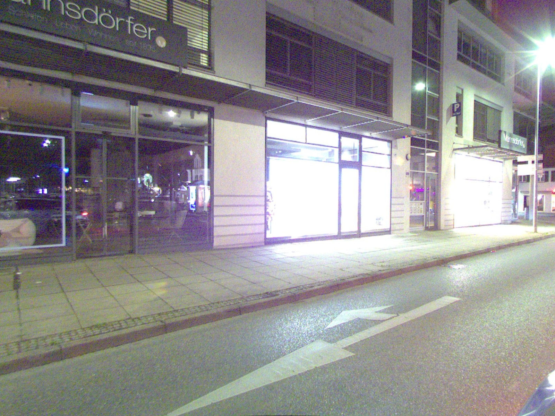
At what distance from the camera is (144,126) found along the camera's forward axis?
35.1 ft

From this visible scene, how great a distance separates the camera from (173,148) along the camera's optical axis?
13.1 m

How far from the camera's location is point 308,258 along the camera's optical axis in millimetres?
7865

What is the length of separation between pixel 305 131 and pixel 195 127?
3650 mm

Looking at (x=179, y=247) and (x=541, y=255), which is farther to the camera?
(x=541, y=255)

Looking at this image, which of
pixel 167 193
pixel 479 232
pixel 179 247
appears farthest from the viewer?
pixel 479 232

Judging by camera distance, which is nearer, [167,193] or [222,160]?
[222,160]

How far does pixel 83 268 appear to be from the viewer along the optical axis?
248 inches

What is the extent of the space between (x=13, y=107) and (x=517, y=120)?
1031 inches

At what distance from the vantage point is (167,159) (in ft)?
45.6

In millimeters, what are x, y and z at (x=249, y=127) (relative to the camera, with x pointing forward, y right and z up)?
(9302, -765, 2100)

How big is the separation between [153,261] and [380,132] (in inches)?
366

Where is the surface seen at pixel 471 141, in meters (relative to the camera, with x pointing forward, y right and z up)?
(17.39, 9.90, 3.29)

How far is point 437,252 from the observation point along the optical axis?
29.1 ft

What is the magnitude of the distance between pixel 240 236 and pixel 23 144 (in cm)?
1265

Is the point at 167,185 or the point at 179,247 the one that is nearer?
the point at 179,247

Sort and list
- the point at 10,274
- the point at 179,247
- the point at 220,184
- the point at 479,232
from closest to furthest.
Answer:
the point at 10,274 < the point at 179,247 < the point at 220,184 < the point at 479,232

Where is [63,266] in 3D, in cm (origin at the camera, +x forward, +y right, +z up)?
(634, -389, -102)

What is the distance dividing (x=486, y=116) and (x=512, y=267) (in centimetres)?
1417

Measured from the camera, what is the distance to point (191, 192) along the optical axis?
1178 centimetres

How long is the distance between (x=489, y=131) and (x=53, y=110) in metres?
20.4

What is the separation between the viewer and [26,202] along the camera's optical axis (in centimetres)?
2606

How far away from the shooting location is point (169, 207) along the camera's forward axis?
11.2 m
